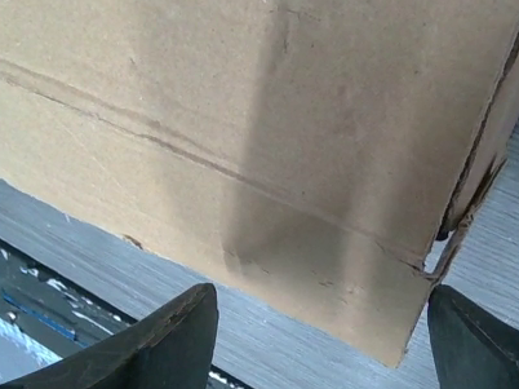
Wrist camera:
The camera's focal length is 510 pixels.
tool tip to the box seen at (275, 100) - 62 mm.
